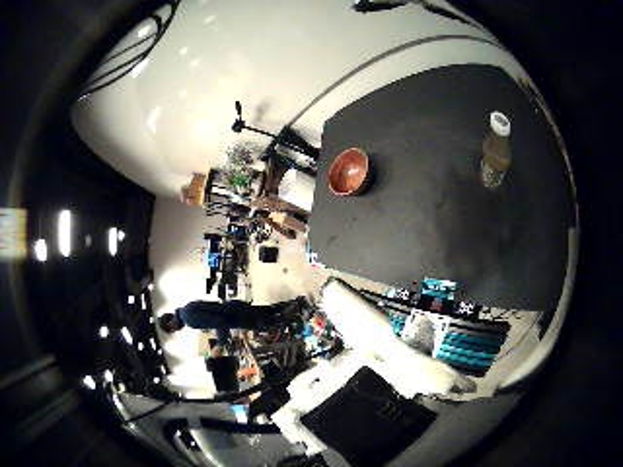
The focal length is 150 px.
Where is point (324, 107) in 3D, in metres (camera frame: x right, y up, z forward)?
(0.087, 0.775, 0.785)

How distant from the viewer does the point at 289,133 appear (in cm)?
107.6

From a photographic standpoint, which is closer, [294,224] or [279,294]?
[294,224]

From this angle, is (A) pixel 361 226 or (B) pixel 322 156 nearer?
(A) pixel 361 226

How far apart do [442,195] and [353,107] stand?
2.267 feet

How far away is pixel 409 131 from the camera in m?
0.420

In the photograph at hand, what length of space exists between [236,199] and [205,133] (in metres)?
0.851

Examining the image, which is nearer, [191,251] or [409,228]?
[409,228]

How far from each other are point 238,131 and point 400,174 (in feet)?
3.404

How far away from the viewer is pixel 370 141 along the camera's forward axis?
1.845ft

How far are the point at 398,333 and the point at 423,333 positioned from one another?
0.358 ft

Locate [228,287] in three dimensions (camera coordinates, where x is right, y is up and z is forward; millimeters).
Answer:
(-2679, -1871, 4395)

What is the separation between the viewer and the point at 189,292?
4370 millimetres

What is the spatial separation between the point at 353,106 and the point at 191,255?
616.5 cm

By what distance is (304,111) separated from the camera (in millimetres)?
842

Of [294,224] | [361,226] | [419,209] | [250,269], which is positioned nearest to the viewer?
[419,209]

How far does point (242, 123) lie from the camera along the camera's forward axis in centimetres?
84.4

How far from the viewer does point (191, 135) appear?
1.035 m

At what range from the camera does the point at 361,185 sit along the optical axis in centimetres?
46.9

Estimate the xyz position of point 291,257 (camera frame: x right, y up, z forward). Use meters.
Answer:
(-0.336, -0.484, 2.592)

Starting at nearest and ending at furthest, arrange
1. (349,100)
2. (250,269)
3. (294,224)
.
(349,100) → (294,224) → (250,269)

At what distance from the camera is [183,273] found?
4.315 metres

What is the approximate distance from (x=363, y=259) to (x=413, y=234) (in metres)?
0.197
